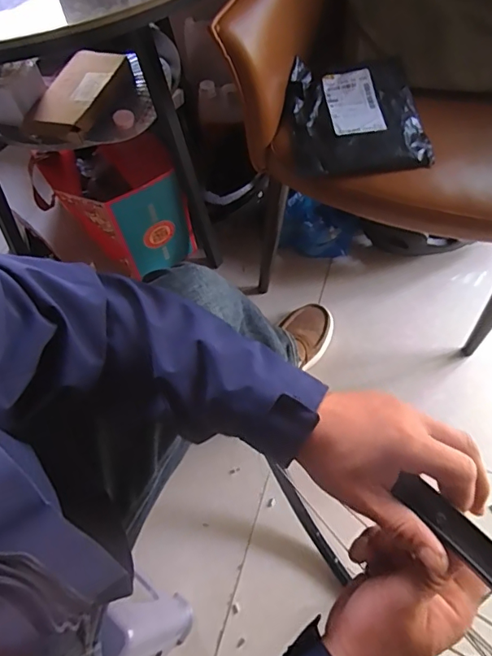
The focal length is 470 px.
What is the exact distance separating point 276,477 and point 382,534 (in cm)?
47.6

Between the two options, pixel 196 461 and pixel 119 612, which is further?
pixel 196 461

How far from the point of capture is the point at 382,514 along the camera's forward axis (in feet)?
1.21

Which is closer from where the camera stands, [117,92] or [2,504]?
[2,504]

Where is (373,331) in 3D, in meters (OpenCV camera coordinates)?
(0.269, 0.000, 1.021)

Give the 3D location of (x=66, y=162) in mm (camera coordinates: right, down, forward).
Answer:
(-383, -353, 945)

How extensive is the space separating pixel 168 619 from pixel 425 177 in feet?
2.36

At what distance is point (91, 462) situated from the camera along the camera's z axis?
0.47 meters

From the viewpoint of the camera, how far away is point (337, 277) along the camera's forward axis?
3.543ft

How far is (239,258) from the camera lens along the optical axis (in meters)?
1.08

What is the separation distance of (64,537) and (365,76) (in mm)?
700

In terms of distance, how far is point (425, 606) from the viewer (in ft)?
1.28

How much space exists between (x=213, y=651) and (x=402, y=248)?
2.574 feet

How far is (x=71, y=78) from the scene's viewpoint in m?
0.76

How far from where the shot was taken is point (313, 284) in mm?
1072

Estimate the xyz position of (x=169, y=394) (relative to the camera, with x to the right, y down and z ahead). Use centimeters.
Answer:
(-6.3, 5.2, 40.3)

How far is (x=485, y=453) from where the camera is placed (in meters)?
0.91

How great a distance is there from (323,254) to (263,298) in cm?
17.8

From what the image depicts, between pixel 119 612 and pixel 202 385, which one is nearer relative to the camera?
pixel 202 385

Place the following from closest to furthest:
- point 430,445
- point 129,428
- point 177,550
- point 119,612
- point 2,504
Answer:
point 2,504 → point 430,445 → point 129,428 → point 119,612 → point 177,550

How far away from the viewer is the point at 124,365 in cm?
40.0

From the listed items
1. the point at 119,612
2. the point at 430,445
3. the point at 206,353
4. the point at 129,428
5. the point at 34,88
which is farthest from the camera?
the point at 34,88

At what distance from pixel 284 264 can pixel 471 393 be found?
1.485 feet
